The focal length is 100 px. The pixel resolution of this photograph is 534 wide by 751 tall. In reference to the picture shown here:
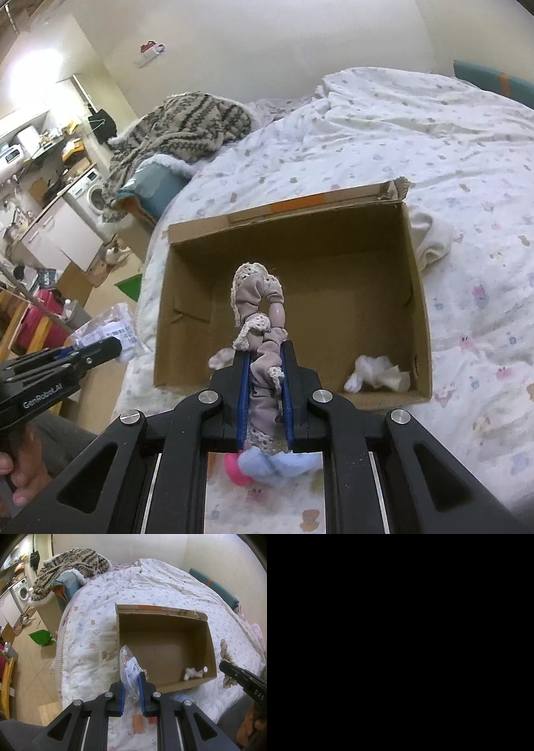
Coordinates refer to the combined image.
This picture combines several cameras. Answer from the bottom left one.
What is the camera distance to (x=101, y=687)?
0.26m

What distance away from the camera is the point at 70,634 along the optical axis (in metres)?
0.32

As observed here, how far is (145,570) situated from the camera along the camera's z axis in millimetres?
863

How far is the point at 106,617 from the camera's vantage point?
420 millimetres

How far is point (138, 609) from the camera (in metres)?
0.40

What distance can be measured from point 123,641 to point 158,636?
11.6 cm

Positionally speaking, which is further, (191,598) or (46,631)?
(46,631)

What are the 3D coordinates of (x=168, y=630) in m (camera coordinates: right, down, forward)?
(0.123, -0.057, 0.333)

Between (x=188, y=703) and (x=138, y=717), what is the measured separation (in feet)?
0.71

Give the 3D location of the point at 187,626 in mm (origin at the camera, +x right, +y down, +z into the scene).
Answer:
(183, -70, 296)

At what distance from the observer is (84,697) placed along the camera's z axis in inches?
9.24

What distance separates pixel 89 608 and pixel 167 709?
45.3cm

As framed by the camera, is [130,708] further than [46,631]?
No

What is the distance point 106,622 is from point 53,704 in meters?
0.64

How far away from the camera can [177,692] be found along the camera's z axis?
0.27m

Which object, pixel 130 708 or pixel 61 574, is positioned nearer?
pixel 130 708

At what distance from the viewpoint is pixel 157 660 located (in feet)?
1.03
